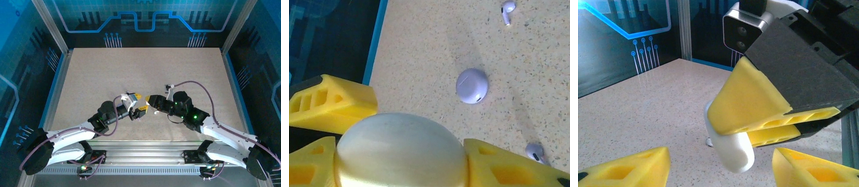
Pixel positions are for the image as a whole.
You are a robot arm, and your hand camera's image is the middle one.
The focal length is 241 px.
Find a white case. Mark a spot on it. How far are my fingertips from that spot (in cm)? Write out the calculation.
Where the fingertips would meet: pixel (403, 153), depth ≈ 9.3 cm
White case: pixel (402, 160), depth ≈ 7.8 cm
Forward = object depth - fingertip depth = 7.8 - 9.3 = -1.5 cm
Right of the fingertips ≈ -0.1 cm
Down from the fingertips ≈ -0.3 cm
Total distance = sqrt(forward^2 + right^2 + down^2) = sqrt((-1.5)^2 + (-0.1)^2 + (-0.3)^2) = 1.5 cm
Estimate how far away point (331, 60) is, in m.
0.72
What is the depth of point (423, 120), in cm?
9.1
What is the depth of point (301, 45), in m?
0.68
